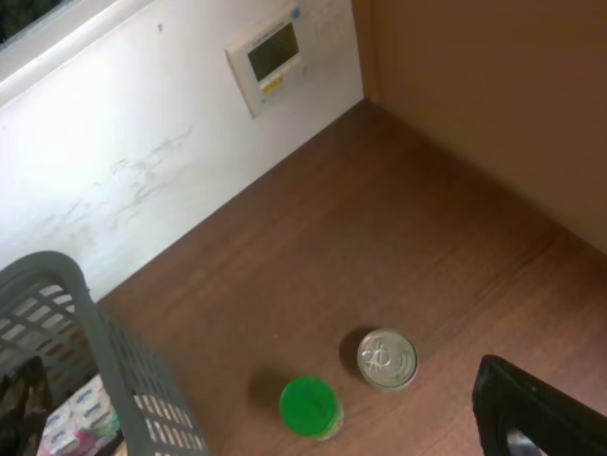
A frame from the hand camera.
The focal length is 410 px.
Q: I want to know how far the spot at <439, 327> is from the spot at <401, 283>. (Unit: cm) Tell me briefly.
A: Around 7.9 centimeters.
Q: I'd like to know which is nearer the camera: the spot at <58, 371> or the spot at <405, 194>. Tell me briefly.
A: That's the spot at <58, 371>.
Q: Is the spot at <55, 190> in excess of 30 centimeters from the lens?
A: Yes
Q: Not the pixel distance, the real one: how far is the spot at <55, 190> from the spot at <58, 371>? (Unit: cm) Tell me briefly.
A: It's about 25.1 centimeters.
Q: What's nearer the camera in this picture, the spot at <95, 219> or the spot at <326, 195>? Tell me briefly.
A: The spot at <95, 219>, I think.
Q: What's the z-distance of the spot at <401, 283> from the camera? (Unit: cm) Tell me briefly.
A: Estimated at 61.6 centimeters.
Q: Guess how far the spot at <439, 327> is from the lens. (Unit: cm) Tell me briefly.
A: Approximately 57.6 centimeters.
